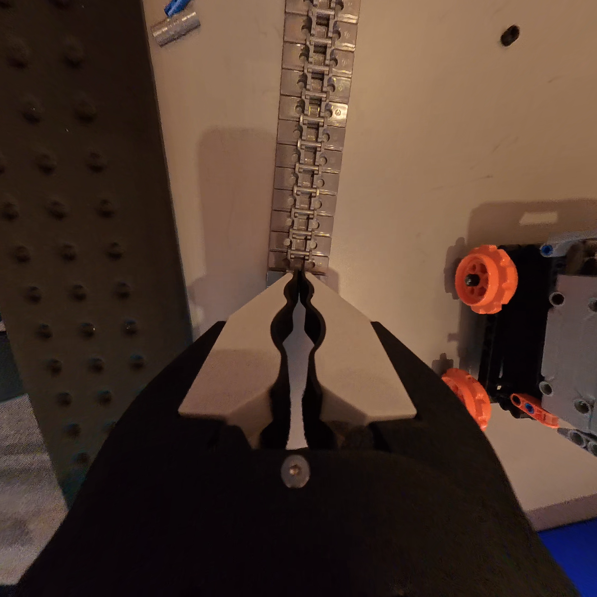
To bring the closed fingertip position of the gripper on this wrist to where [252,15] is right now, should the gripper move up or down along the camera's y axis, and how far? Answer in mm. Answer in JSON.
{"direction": "up", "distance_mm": 132}

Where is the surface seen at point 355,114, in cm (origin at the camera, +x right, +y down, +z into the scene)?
(3.3, -10.6, 14.4)

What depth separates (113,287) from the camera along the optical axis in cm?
13.8

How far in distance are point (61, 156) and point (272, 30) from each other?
0.412 ft

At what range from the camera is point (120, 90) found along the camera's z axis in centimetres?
12.0

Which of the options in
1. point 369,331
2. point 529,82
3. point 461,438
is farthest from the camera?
point 529,82

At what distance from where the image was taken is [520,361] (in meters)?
0.150

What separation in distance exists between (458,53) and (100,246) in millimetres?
223

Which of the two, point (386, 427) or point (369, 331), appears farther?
point (369, 331)

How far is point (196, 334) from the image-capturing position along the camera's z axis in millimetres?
168

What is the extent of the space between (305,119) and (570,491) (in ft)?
1.187

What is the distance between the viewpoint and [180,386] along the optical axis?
0.230 ft

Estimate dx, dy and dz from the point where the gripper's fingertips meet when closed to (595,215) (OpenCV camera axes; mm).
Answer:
(194, -39, 12)

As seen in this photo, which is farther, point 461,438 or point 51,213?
point 51,213

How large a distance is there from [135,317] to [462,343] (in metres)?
0.215

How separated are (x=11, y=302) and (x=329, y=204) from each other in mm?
186

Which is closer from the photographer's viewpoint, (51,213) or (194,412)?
(194,412)

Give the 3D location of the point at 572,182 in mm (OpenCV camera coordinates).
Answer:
(174, -74, 159)

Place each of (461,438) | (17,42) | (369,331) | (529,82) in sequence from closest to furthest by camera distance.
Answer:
(461,438), (369,331), (17,42), (529,82)

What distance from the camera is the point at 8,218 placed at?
0.417ft

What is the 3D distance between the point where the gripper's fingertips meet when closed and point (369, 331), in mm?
72

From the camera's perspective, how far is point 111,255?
0.134m

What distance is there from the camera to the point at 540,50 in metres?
0.141

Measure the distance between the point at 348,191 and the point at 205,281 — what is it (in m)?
0.106

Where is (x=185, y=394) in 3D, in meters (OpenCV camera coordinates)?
(-0.031, 0.026, 0.068)

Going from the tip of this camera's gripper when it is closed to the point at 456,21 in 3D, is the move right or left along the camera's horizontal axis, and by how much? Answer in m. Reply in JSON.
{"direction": "right", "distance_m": 0.085}

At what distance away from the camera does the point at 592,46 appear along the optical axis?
0.142 metres
